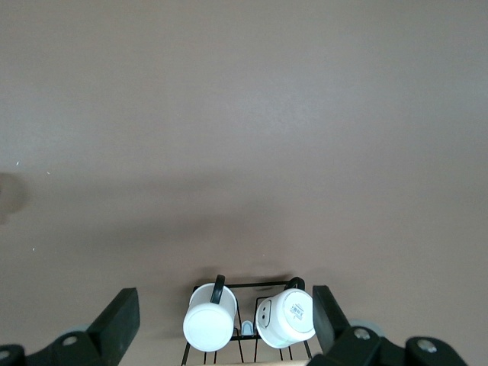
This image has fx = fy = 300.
Straight-line distance, gripper fingertips to the mug rack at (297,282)? Tell me briefly. 447 millimeters away.
Compute the up-down displacement of the cup at (209,318) from the gripper's pointing axis in the gripper's own frame. Tell me briefly. 204 millimeters down relative to the gripper axis.
Do I correct left or right to get aligned with the cup at (209,318)? Tell me briefly. Looks like left.
